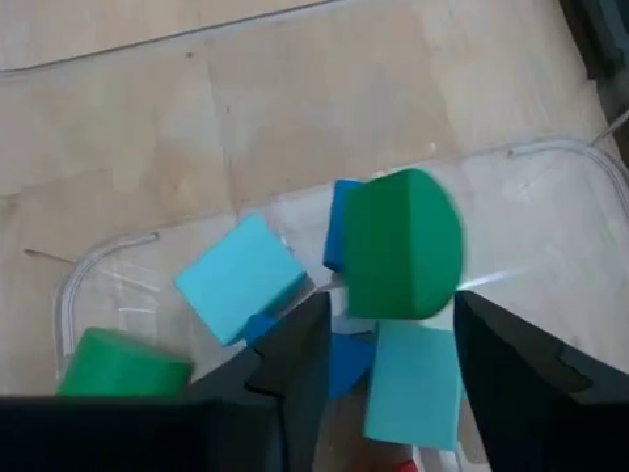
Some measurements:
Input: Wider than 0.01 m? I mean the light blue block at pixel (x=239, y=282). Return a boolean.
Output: true
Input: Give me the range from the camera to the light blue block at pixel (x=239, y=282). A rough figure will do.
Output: 0.14 m
